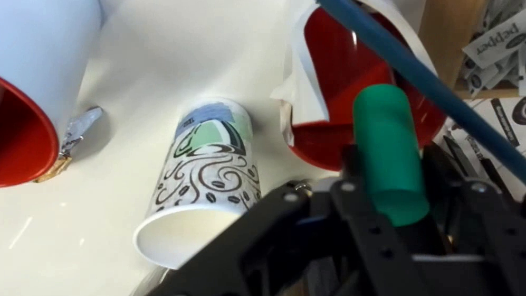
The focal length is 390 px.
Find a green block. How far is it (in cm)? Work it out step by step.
Position in the image: (388, 136)
Endpoints: (375, 84), (402, 226)
Apparent span = √((402 - 375)² + (226 - 84)²) = 145 px
Physical span ≈ 6.6 cm
Depth = focal length · physical span / apparent span = 390 · 6.6 / 145 = 17.8 cm
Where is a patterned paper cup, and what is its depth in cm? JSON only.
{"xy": [209, 172], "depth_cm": 25.6}
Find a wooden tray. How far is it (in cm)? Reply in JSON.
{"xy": [450, 3], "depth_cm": 24.0}
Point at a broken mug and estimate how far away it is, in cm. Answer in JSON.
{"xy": [332, 58], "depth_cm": 21.5}
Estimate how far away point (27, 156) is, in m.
0.203
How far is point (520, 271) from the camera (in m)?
0.082
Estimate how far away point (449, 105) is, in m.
0.153
